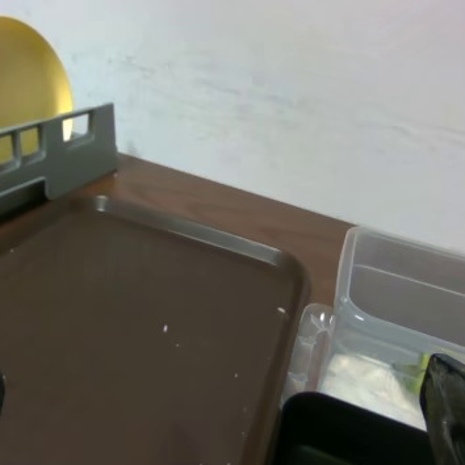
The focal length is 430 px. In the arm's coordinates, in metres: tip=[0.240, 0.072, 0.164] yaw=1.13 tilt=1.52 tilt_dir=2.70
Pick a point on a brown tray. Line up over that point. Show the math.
Brown tray: at (133, 314)
Spot straight below the gripper: below the picture
Offset right in the picture ~ -0.048 m
Offset up in the picture ~ 0.228 m
Picture right, in the arm's axes = (cos(yaw), sin(yaw)) = (cos(1.13), sin(1.13)) = (0.427, 0.904)
Picture up, in the arm's axes = (-sin(yaw), cos(yaw)) = (-0.904, 0.427)
Move = offset right * picture right + offset up * picture up = -0.048 * (0.427, 0.904) + 0.228 * (-0.904, 0.427) = (-0.227, 0.054) m
Goal = tip + move = (0.240, 0.072) + (-0.227, 0.054) = (0.013, 0.126) m
Distance to move = sqrt((-0.227)**2 + 0.054**2) = 0.233 m
Already lined up (within 0.02 m)? 0.233 >= 0.02, so no
